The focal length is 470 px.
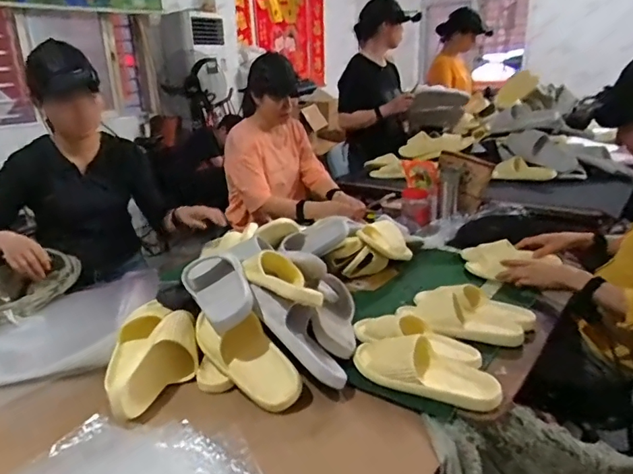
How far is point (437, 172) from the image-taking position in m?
1.821

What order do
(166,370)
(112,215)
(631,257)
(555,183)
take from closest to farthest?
(166,370) < (631,257) < (112,215) < (555,183)

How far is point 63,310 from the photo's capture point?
1.092 metres

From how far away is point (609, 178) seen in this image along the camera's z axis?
7.697ft

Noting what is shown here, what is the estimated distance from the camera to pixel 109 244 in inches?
61.61

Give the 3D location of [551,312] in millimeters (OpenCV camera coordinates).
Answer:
(611, 198, 1260)

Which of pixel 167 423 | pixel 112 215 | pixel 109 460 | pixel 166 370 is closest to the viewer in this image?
pixel 109 460

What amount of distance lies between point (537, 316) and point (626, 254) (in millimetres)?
311

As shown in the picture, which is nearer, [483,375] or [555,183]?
[483,375]

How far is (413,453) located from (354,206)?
3.882 feet

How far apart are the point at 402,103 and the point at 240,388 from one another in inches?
74.33

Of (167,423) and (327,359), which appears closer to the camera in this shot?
(167,423)

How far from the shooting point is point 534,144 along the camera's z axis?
213.5 cm

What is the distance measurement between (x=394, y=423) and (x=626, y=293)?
694 mm

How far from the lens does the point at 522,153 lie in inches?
86.38

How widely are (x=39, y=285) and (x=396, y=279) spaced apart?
3.023 ft

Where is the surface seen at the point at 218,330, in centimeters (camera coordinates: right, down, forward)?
(-17.1, 16.3, 81.6)

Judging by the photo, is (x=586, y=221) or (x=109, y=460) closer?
(x=109, y=460)

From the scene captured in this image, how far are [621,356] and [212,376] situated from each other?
3.260 feet

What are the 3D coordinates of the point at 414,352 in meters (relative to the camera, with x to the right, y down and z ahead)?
(0.169, 0.201, 0.828)

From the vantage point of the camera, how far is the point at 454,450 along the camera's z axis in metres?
0.703

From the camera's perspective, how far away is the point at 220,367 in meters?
0.841

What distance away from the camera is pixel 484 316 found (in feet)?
3.446
